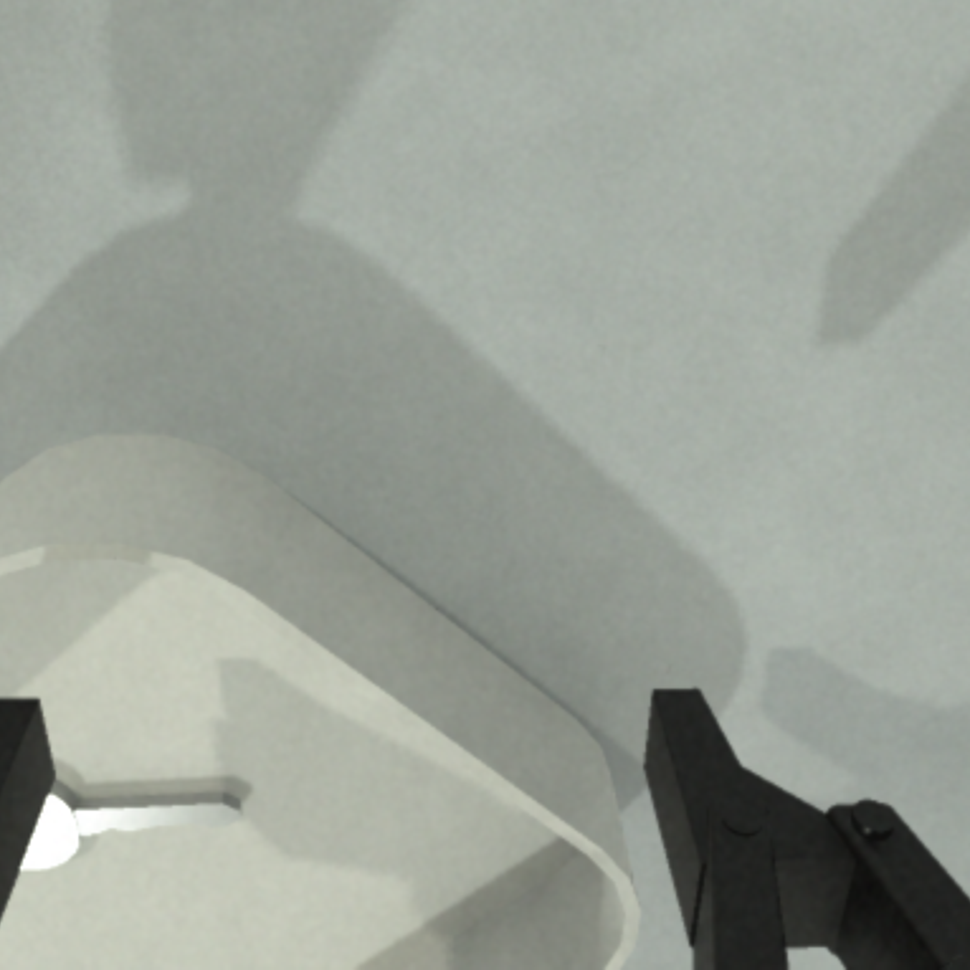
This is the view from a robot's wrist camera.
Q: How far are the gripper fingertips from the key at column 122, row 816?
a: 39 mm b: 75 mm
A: b
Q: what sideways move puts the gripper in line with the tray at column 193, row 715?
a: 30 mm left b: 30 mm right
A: a
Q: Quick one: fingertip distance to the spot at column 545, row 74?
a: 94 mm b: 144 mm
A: a
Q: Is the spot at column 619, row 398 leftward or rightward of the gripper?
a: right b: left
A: a
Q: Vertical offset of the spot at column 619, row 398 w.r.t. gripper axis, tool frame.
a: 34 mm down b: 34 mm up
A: b
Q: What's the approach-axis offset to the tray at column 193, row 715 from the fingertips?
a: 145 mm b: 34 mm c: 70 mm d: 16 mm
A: b
